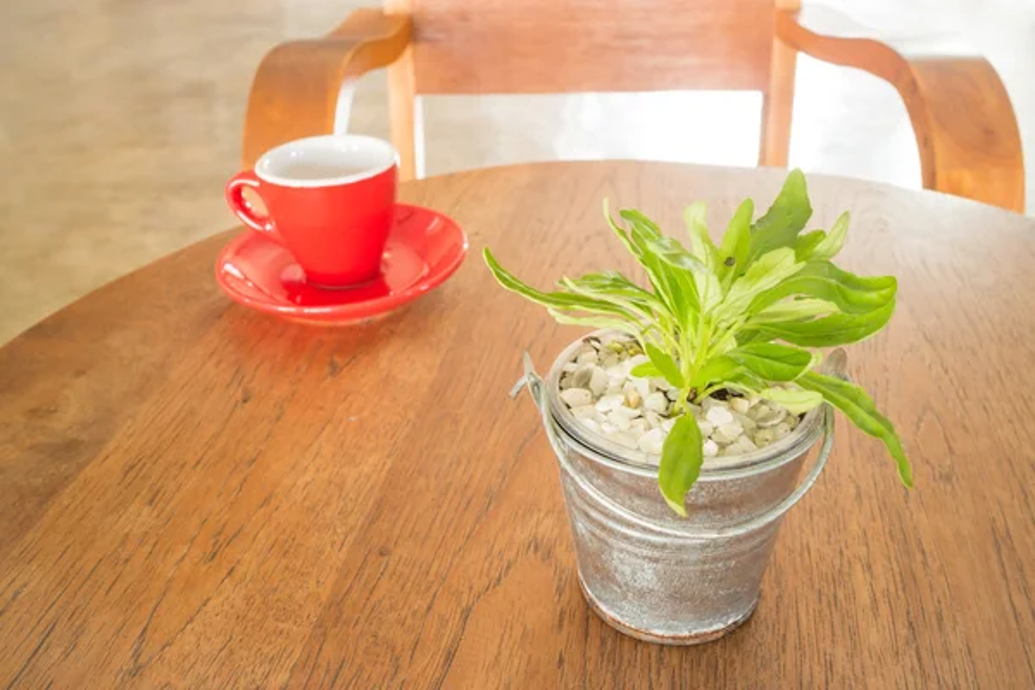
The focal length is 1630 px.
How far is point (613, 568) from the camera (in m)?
0.654
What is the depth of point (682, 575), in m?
0.642
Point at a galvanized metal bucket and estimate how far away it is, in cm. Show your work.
Position in the image: (661, 542)
Endpoints: (564, 490), (768, 552)
Apparent size = √((768 − 564)² + (552 − 490)²) = 213 px
Actual size ≈ 8.3 cm
Depth = focal length × actual size / apparent size = 1630 × 8.3 / 213 = 63.5 cm
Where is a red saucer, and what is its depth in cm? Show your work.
Position in the image: (383, 295)
Endpoints: (223, 290), (466, 252)
Apparent size = √((466 − 223)² + (290 − 252)²) = 246 px
Actual size ≈ 13.9 cm
Depth = focal length × actual size / apparent size = 1630 × 13.9 / 246 = 92.1 cm
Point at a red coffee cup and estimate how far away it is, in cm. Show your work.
Position in the image: (325, 204)
Endpoints: (242, 171), (388, 232)
Apparent size = √((388 − 242)² + (232 − 171)²) = 158 px
Actual size ≈ 8.7 cm
Depth = focal length × actual size / apparent size = 1630 × 8.7 / 158 = 89.8 cm
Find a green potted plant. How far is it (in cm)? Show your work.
Position in the image: (702, 406)
Endpoints: (623, 630), (792, 171)
Apparent size = √((792 − 623)² + (630 − 171)²) = 489 px
Actual size ≈ 18.6 cm
Depth = focal length × actual size / apparent size = 1630 × 18.6 / 489 = 62.0 cm
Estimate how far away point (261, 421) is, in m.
0.805
